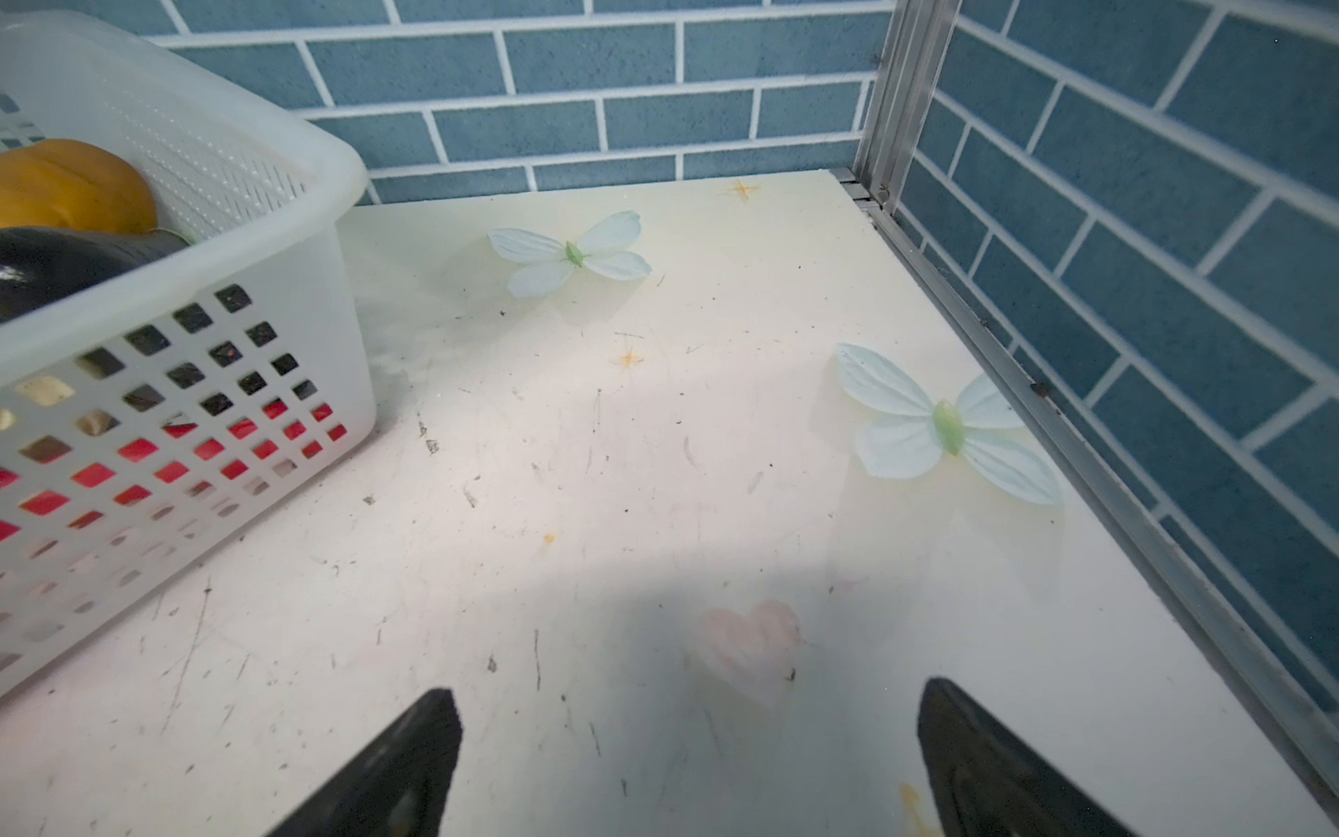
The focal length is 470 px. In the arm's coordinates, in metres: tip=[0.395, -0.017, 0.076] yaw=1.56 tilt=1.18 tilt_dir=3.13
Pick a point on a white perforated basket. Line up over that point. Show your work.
White perforated basket: at (188, 388)
Going straight down, the gripper lands at: (678, 766)
Gap right in the image ≈ -0.146 m
Gap up in the image ≈ 0.081 m
Image right, in the arm's axes = (cos(yaw), sin(yaw)) = (cos(1.56), sin(1.56)) = (0.011, 1.000)
Image up, in the arm's axes = (-sin(yaw), cos(yaw)) = (-1.000, 0.011)
Move = gap right * image right + gap up * image up = -0.146 * (0.011, 1.000) + 0.081 * (-1.000, 0.011) = (-0.083, -0.145) m
Target = tip + move = (0.395, -0.017) + (-0.083, -0.145) = (0.312, -0.162) m
Length of the move = sqrt((-0.083)^2 + (-0.145)^2) = 0.167 m
Already lined up (within 0.02 m)? 0.167 >= 0.02, so no
